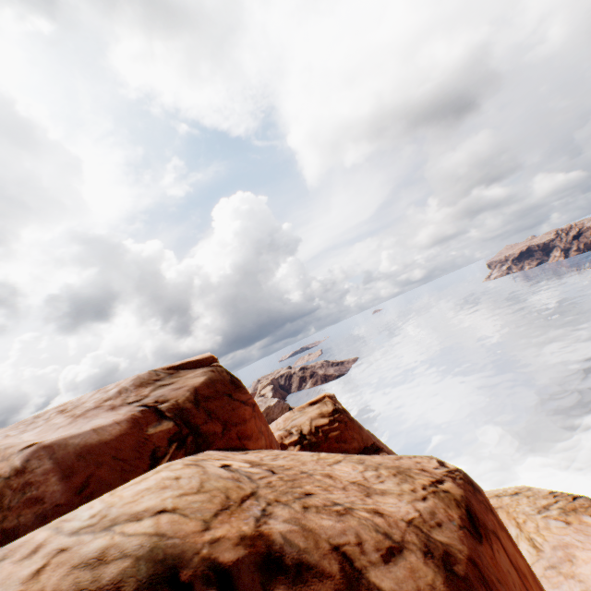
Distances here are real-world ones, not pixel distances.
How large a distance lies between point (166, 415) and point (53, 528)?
594 cm

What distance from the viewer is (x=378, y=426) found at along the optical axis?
65.1m

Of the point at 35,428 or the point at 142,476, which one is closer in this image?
the point at 142,476

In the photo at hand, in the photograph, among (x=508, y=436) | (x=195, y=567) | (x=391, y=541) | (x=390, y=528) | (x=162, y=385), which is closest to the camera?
(x=195, y=567)

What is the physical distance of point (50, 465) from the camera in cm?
665

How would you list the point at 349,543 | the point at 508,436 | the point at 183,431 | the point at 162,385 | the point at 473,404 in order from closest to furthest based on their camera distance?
the point at 349,543 < the point at 183,431 < the point at 162,385 < the point at 508,436 < the point at 473,404

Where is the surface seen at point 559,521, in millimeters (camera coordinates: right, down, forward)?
(10908, 9342, 12227)

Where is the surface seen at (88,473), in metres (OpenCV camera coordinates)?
(-4.82, 4.13, 6.87)

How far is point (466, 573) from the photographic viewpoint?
4602 millimetres

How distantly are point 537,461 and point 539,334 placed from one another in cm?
4955

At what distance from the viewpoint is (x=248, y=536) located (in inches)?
158

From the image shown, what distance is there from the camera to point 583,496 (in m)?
13.3

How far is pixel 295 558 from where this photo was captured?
390 centimetres

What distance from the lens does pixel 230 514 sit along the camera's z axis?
452 cm

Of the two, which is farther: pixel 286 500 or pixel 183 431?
pixel 183 431

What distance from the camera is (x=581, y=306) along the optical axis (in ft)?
261

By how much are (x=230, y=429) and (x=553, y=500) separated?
14.9 meters

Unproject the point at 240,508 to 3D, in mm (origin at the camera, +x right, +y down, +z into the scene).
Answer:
(-893, 3458, 4801)

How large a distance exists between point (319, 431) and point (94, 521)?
952 inches

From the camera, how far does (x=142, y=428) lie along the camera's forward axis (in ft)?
28.8

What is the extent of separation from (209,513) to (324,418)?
25.3 metres

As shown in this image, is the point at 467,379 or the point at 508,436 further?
the point at 467,379

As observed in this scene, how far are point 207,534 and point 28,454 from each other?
5606 mm
